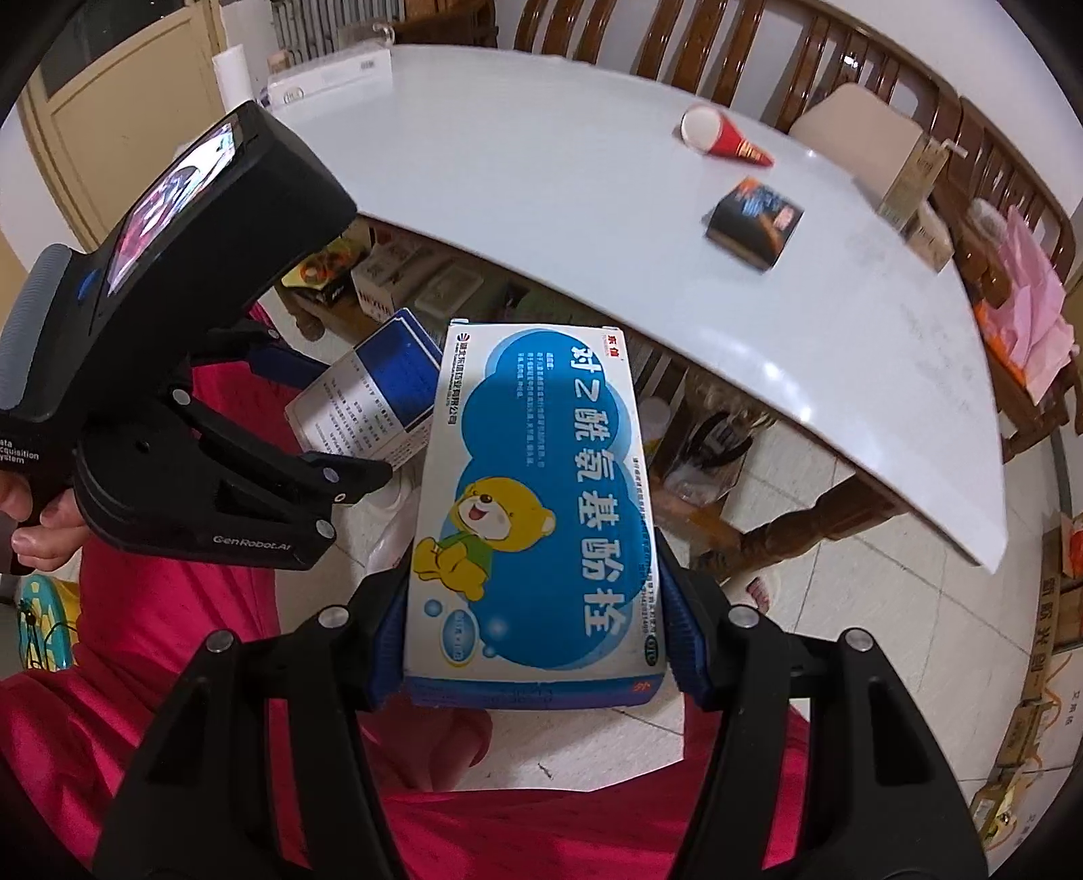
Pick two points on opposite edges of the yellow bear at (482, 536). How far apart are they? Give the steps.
True size ≈ 3.1 cm
Edge pixels: (439, 580), (529, 490)
Size in the image = √((529 - 439)² + (580 - 490)²) = 127 px
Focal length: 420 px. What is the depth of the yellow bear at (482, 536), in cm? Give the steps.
Depth = focal length · true size / size in the image = 420 · 3.1 / 127 = 10.3 cm
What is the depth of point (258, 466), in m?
0.112
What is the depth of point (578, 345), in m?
0.133
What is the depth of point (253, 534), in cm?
9.5
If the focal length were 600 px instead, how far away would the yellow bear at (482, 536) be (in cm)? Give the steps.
Depth = focal length · true size / size in the image = 600 · 3.1 / 127 = 14.6 cm
